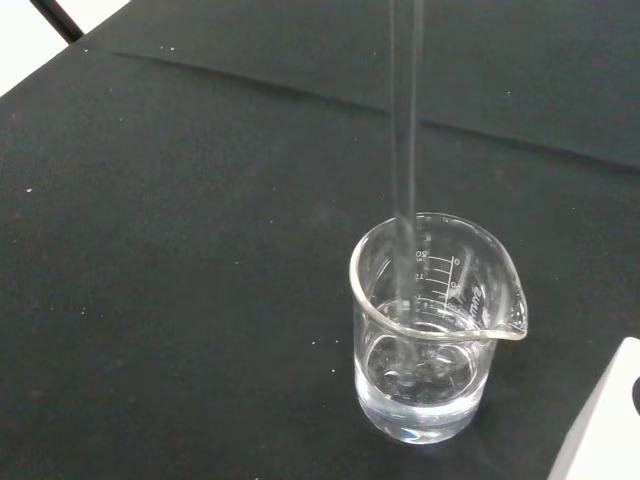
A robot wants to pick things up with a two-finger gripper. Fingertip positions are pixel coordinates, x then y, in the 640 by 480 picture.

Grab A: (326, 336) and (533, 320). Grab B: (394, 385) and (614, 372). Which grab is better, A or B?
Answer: A

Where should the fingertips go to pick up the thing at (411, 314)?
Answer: [[331, 294], [537, 328]]

